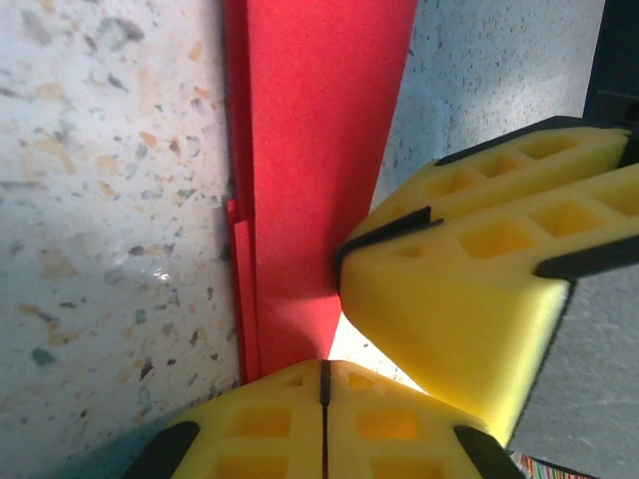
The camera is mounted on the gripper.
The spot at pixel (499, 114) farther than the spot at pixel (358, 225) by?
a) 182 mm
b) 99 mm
b) 99 mm

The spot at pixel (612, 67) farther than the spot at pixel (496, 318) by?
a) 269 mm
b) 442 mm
b) 442 mm

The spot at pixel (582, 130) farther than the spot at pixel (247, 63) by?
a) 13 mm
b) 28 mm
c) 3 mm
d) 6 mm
b) 28 mm

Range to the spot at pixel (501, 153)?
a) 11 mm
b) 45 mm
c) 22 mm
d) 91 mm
d) 91 mm

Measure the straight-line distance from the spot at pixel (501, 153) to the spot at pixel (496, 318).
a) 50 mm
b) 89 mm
a) 50 mm

